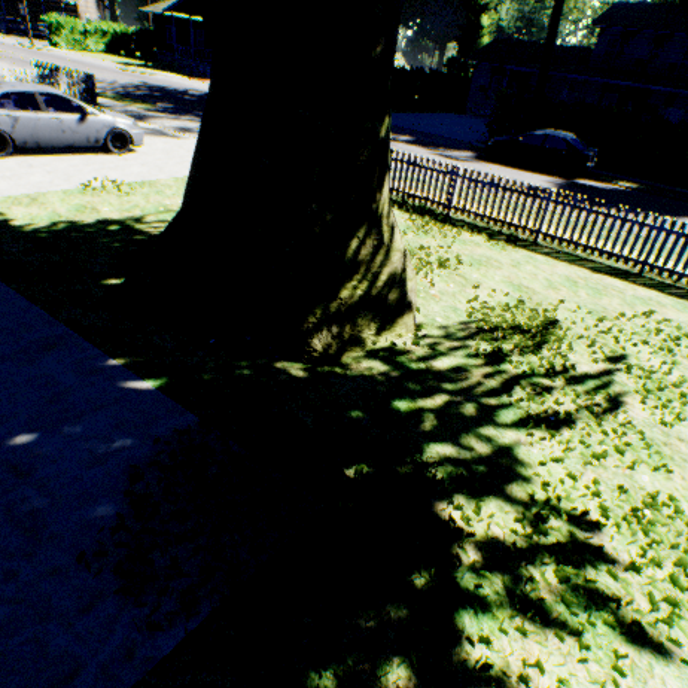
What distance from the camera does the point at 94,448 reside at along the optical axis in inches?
178

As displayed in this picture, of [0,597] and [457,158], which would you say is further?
[457,158]

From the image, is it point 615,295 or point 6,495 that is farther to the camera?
point 615,295

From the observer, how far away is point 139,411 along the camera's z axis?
5.03 m

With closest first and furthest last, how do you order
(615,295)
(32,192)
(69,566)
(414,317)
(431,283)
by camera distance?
1. (69,566)
2. (414,317)
3. (431,283)
4. (615,295)
5. (32,192)

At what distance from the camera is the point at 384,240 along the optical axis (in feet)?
20.6

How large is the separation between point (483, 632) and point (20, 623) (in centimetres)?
313

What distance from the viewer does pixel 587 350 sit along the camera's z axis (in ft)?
23.7

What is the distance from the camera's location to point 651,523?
433 cm

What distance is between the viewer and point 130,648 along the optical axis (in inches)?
122

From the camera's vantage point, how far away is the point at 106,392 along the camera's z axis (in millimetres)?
5240

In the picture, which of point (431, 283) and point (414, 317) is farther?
point (431, 283)

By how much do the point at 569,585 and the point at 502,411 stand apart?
2.23 metres

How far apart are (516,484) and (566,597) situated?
3.87 ft

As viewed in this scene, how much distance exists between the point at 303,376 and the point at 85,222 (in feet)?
20.9

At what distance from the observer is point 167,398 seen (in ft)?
17.2

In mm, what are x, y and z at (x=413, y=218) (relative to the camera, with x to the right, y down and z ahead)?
(1866, -3291, 12485)

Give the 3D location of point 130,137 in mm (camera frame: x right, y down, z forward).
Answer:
(-6323, -6150, 14694)

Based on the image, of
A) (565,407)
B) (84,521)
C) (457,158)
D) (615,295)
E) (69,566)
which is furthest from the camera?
(457,158)

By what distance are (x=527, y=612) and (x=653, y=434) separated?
129 inches

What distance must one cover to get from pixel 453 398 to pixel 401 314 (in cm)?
163

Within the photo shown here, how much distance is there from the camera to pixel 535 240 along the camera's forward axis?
1187cm

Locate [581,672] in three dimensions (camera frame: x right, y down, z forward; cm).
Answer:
(165, 228, 318)
